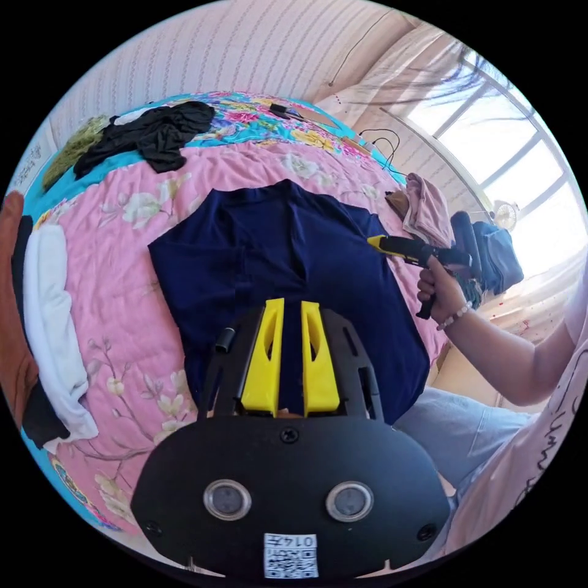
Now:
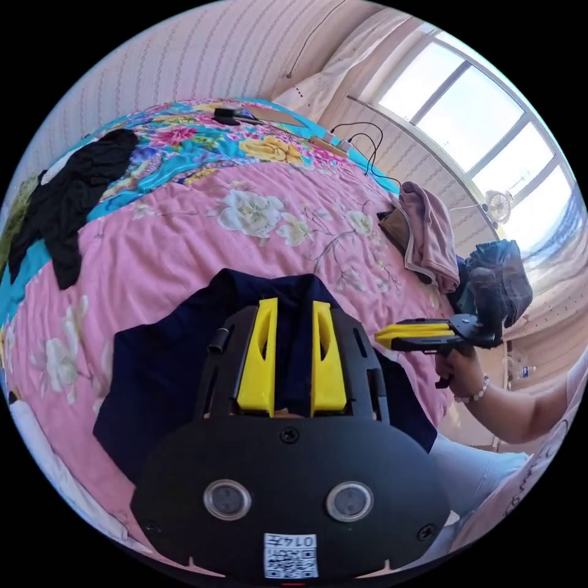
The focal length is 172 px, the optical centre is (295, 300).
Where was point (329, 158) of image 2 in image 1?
[355, 153]
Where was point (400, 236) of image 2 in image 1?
[401, 206]
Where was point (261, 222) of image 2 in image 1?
[305, 171]
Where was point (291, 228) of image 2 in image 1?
[322, 178]
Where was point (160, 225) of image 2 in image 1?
[245, 158]
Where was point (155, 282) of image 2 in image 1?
[243, 177]
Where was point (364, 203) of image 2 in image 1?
[375, 182]
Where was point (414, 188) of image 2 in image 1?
[416, 177]
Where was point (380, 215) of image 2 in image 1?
[387, 192]
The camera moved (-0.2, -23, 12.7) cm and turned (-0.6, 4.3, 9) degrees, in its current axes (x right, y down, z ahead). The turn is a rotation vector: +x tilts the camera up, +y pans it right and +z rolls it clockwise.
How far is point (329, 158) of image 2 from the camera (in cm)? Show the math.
In image 1: (355, 153)
Lens distortion: too large to triangulate
Depth ≈ 55.4 cm
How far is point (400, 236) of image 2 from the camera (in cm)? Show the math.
In image 1: (401, 206)
Lens distortion: too large to triangulate
Depth ≈ 42.5 cm
